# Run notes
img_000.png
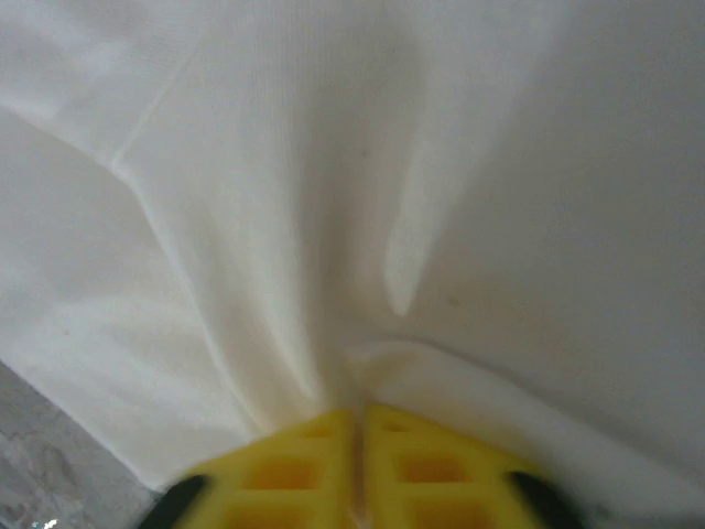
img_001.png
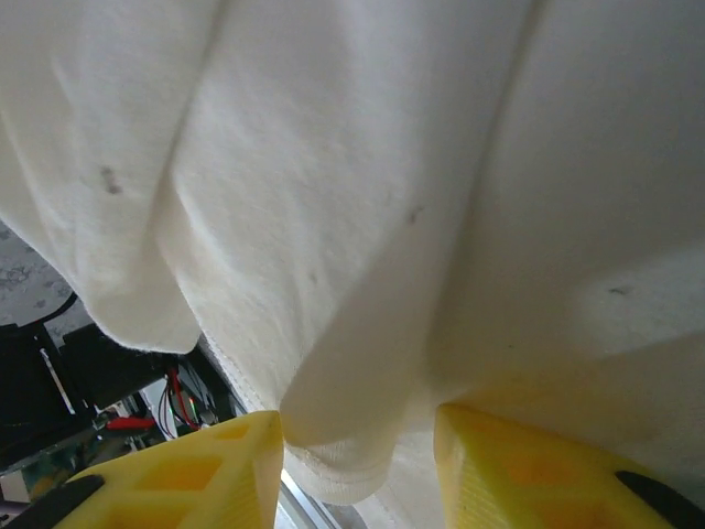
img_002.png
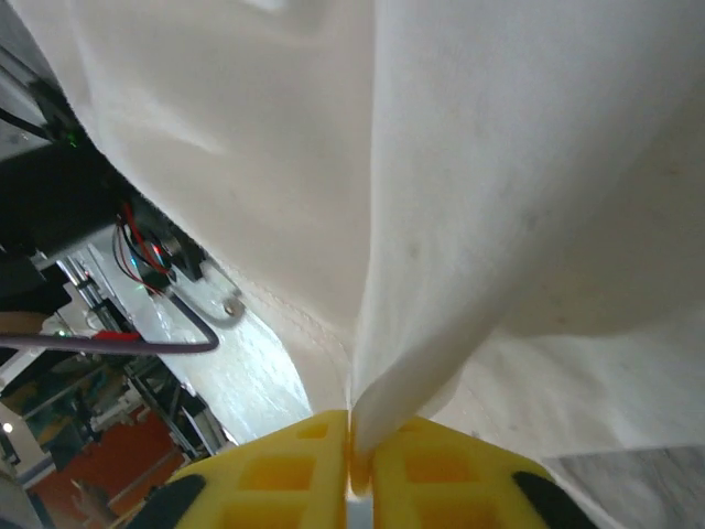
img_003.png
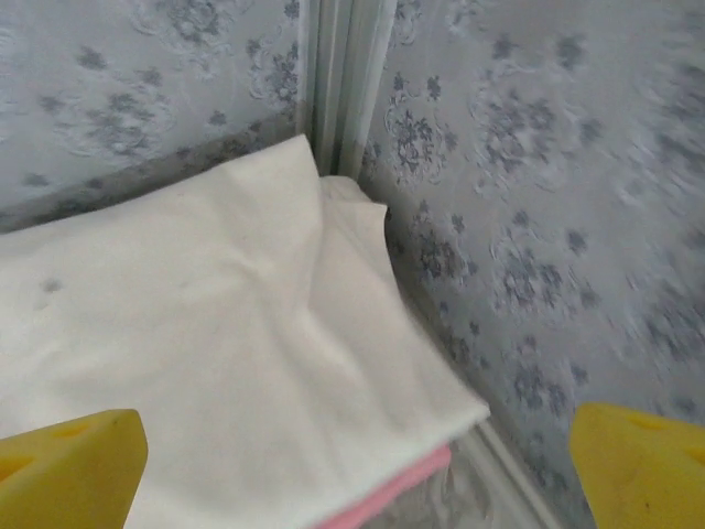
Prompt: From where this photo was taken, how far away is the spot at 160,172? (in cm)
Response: Depth: 30.2 cm.

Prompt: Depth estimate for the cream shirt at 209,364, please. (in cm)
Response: 22.7 cm.

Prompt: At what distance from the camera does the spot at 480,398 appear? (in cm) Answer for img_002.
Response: That's 12.9 cm.

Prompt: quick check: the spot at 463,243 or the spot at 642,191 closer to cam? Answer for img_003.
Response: The spot at 642,191 is nearer.

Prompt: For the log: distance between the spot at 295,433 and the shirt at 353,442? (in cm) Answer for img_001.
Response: Estimated: 1.5 cm.

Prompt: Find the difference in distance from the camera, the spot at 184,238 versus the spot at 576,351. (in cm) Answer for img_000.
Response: The gap is 4.0 cm.

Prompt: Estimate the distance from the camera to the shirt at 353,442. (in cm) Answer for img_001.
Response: The depth is 9.7 cm.

